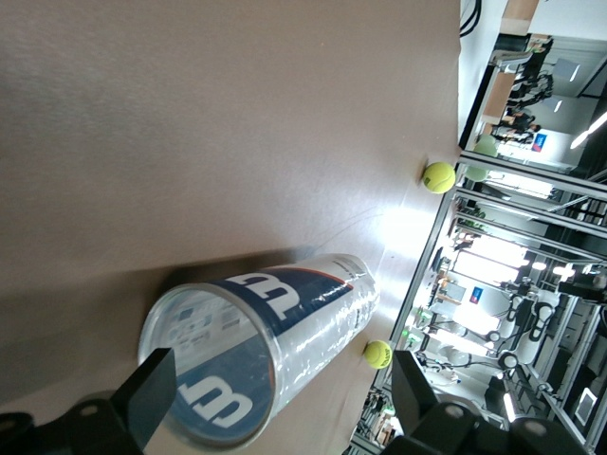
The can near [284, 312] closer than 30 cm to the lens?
Yes.
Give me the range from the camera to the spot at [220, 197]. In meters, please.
About 0.196 m.
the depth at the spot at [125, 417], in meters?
About 0.112 m.
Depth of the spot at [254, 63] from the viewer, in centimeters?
About 18.4 cm.
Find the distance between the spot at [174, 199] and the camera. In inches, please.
About 6.6 in.
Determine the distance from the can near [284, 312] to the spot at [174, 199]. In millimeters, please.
About 73 mm.
